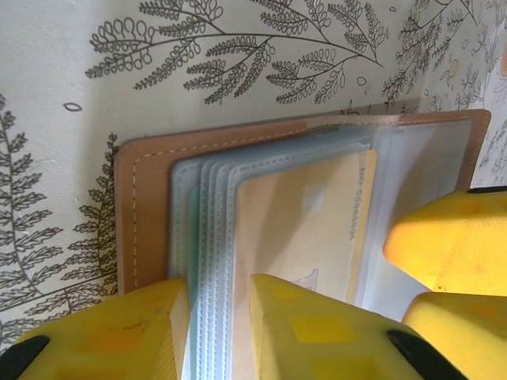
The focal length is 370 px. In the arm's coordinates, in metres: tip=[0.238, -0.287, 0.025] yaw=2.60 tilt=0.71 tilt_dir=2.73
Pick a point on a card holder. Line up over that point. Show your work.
Card holder: pixel (146, 217)
Spot straight below the gripper: (217, 294)
Offset right in the image ≈ -0.014 m
Offset up in the image ≈ 0.025 m
Image right, in the arm's axes = (cos(yaw), sin(yaw)) = (cos(2.60), sin(2.60)) = (-0.857, 0.516)
Image up, in the arm's axes = (-sin(yaw), cos(yaw)) = (-0.516, -0.857)
Move = offset right × image right + offset up × image up = -0.014 × (-0.857, 0.516) + 0.025 × (-0.516, -0.857) = (-0.001, -0.029) m
New position = tip + move = (0.238, -0.287) + (-0.001, -0.029) = (0.237, -0.316) m
Length of the move = √((-0.001)² + (-0.029)²) = 0.029 m
Already lined up (within 0.02 m)? 0.029 ≥ 0.02, so no
